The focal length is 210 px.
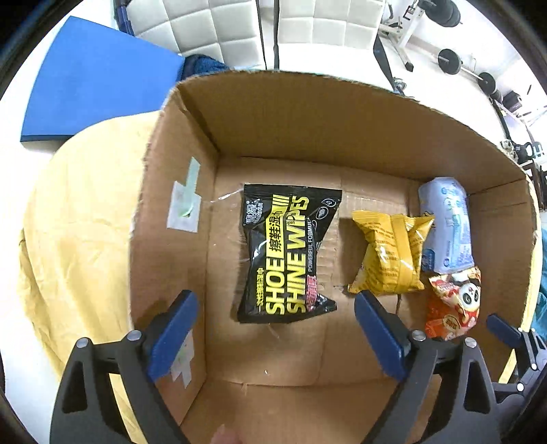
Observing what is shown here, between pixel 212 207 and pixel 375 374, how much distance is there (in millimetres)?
250

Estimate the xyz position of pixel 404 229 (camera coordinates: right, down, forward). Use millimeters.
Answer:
(111, -1, 153)

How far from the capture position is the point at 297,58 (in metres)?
0.54

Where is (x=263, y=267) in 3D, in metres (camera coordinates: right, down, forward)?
(-0.009, 0.029, 0.160)

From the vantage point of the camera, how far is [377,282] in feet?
0.51

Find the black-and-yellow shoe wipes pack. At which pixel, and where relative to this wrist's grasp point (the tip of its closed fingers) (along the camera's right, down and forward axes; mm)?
(287, 252), offset (10, -18, 29)

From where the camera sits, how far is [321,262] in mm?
181

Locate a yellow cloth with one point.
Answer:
(78, 218)

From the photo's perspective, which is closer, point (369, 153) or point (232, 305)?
point (369, 153)

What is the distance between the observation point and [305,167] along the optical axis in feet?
0.60

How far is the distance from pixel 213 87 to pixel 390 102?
0.337 ft

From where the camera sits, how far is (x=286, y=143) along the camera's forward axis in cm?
15.4

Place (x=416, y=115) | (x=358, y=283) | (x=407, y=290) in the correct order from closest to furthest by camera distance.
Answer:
1. (x=416, y=115)
2. (x=407, y=290)
3. (x=358, y=283)

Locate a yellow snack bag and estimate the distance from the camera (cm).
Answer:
(389,254), 14.7 cm

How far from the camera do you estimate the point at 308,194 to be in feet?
0.54

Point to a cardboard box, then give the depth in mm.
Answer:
(335,126), 126 mm

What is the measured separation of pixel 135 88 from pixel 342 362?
2.055ft

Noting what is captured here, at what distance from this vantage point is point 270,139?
0.487 ft

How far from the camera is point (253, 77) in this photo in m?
0.09

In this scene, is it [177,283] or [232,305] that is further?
[232,305]

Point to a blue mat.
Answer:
(92, 82)

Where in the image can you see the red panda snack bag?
(454, 304)

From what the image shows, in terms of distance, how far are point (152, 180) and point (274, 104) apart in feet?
0.27
